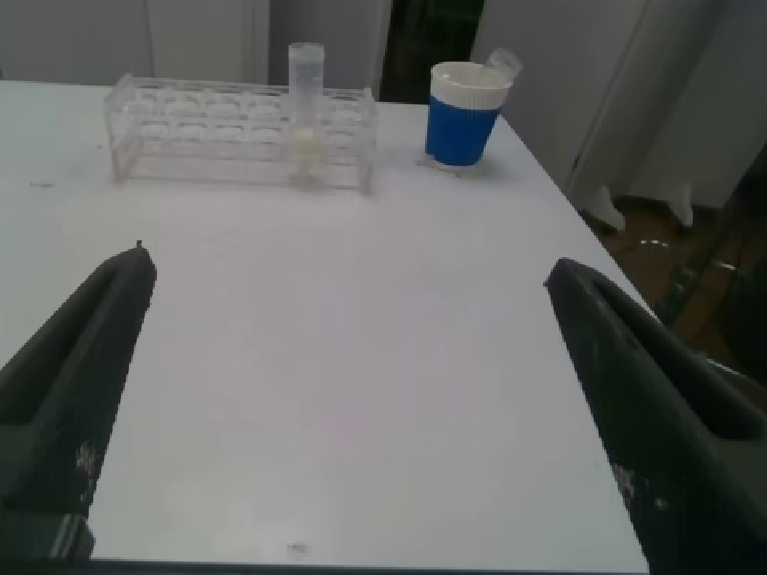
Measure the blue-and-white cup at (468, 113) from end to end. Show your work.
Actual size ≈ 10.3 cm
Endpoints: (464, 168), (473, 63)
Size in pixels = sqrt((473 - 464)^2 + (168 - 63)^2) = 105 px
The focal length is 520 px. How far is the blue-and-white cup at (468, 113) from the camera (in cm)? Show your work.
Distance from the camera = focal length * actual size / size in pixels = 520 * 10.3 / 105 = 51.0 cm
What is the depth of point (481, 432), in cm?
29.5
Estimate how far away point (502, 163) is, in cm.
55.7
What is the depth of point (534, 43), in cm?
143.1
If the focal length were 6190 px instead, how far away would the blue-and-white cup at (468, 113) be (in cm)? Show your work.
Distance from the camera = focal length * actual size / size in pixels = 6190 * 10.3 / 105 = 607.2 cm
